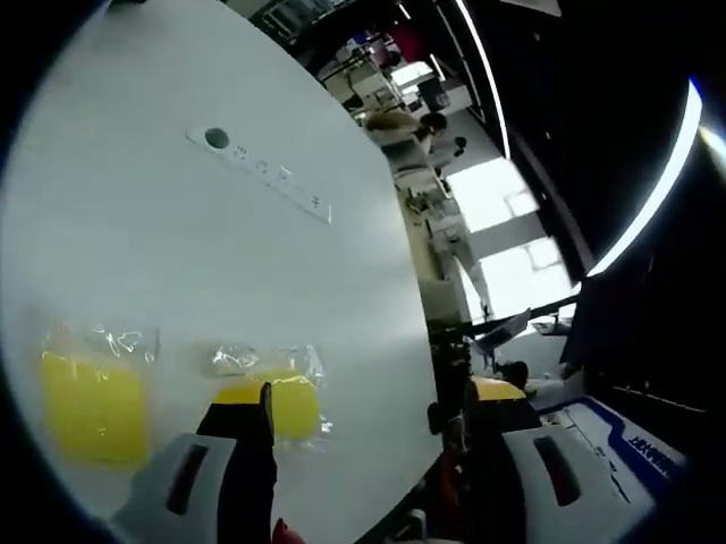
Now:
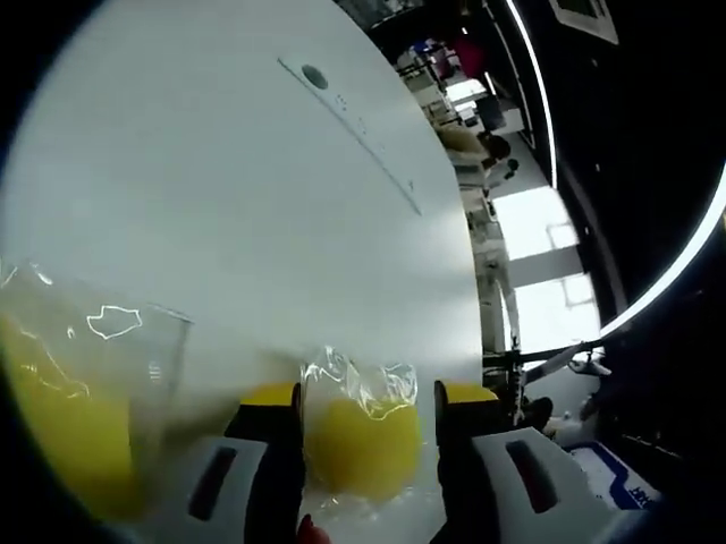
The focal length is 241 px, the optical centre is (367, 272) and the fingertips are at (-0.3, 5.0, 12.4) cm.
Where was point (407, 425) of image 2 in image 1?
[306, 390]
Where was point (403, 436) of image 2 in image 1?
[302, 398]
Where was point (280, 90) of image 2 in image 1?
[186, 159]
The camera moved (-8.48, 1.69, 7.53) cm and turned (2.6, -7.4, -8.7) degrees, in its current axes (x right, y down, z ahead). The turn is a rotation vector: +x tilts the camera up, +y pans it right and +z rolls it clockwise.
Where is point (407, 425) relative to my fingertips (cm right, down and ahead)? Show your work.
Match in image 1: (306, 390)
Lens distortion: too large to triangulate
Depth by eye ≈ 13.9 cm
Right of the camera ≈ 2.8 cm
Down from the camera ≈ 10.5 cm
From the fingertips = (right, down, depth) - fingertips = (2.8, 10.5, 13.9) - (-0.3, 5.0, 12.4) = (3.1, 5.5, 1.5) cm
Is that point where the fingertips would close? no
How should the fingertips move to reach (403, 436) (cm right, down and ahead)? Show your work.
Match in image 1: (302, 398)
Lens distortion: too large to triangulate
Depth by eye ≈ 13.2 cm
Right of the camera ≈ 2.4 cm
Down from the camera ≈ 11.0 cm
From the fingertips = (right, down, depth) - fingertips = (2.4, 11.0, 13.2) - (-0.3, 5.0, 12.4) = (2.7, 6.0, 0.8) cm
Is that point where the fingertips would close? no
